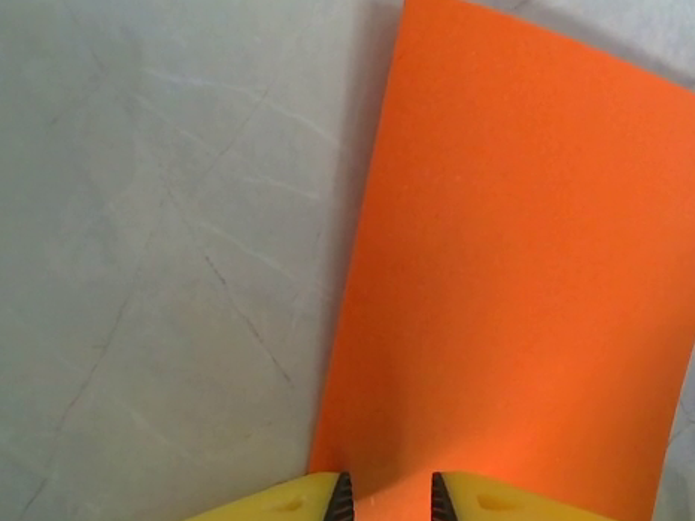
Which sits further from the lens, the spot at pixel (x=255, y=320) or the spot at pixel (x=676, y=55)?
spot at pixel (x=676, y=55)
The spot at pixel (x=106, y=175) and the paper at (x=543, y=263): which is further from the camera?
paper at (x=543, y=263)
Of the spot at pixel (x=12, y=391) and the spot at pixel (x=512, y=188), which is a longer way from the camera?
spot at pixel (x=512, y=188)
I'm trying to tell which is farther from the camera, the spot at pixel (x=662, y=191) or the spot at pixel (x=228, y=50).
spot at pixel (x=662, y=191)
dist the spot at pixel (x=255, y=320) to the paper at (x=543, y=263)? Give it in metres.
0.054
